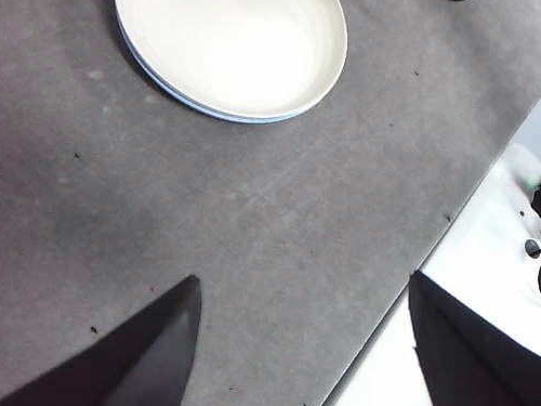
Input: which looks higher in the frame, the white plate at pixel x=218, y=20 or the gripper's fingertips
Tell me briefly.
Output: In the frame, the white plate at pixel x=218, y=20 appears higher than the gripper's fingertips.
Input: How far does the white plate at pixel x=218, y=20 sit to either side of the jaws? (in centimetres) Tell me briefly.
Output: Estimate: 8.1 centimetres left.
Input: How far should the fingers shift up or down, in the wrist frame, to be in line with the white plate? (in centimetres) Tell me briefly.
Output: About 4.2 centimetres up.
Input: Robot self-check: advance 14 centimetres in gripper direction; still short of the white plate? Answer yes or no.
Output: Yes.
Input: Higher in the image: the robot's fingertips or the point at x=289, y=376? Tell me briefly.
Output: The robot's fingertips are higher in the image.
